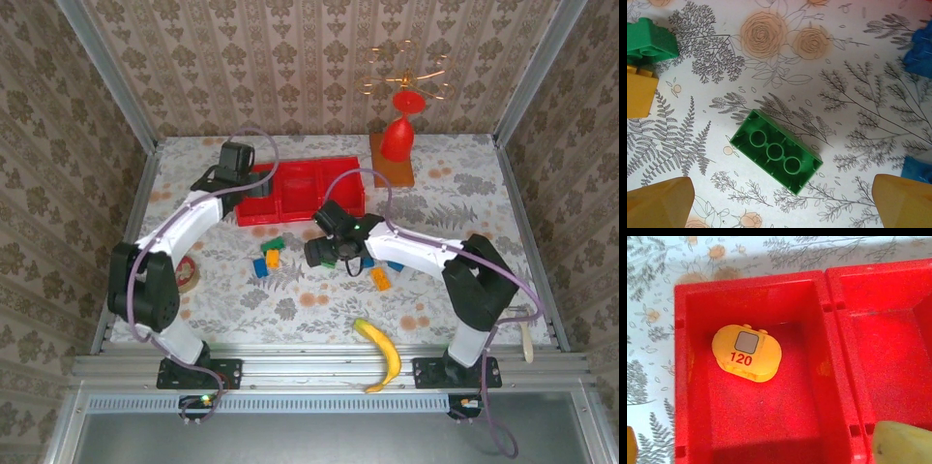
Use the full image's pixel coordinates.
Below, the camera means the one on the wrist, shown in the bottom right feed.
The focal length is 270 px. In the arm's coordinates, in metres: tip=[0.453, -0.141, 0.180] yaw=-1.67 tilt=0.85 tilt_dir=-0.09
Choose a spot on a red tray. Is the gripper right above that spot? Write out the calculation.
Red tray: pixel (683, 401)
Going straight down, the gripper lands at: (755, 446)
Gap right in the image ≈ -0.048 m
Gap up in the image ≈ 0.027 m
Image right, in the arm's axes = (cos(yaw), sin(yaw)) = (cos(-1.67), sin(-1.67)) = (-0.099, -0.995)
Image up, in the arm's axes = (-sin(yaw), cos(yaw)) = (0.995, -0.099)
Move = gap right * image right + gap up * image up = -0.048 * (-0.099, -0.995) + 0.027 * (0.995, -0.099) = (0.032, 0.045) m
Goal = tip + move = (0.453, -0.141) + (0.032, 0.045) = (0.485, -0.096) m
Distance to move = sqrt(0.032^2 + 0.045^2) = 0.055 m
Lined up (within 0.02 m)? 0.055 >= 0.02, so no
